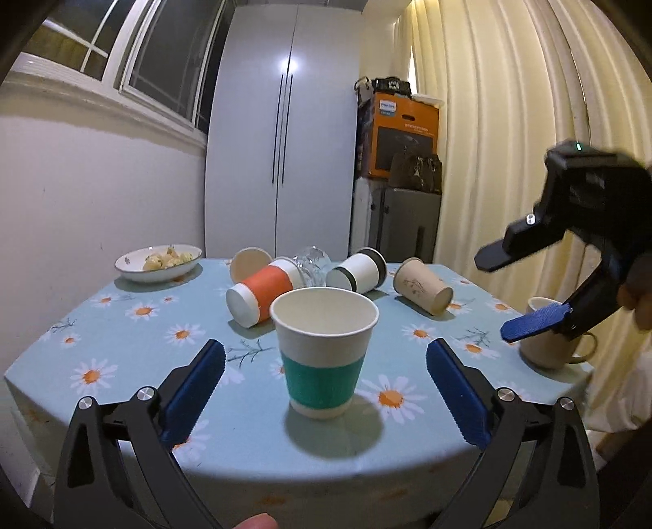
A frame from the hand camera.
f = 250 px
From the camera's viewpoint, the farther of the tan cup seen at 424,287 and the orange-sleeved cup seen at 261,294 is the tan cup.
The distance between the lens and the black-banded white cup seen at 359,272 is 0.39 meters.
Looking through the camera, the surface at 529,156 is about 0.67 meters away.
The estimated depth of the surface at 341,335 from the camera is 0.14 meters.
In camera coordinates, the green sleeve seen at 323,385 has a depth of 0.16 meters.
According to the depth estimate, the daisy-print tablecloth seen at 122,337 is 0.23 meters from the camera.
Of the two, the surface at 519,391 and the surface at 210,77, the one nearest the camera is the surface at 519,391.
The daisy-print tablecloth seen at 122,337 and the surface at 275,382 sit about 0.21 meters from each other.
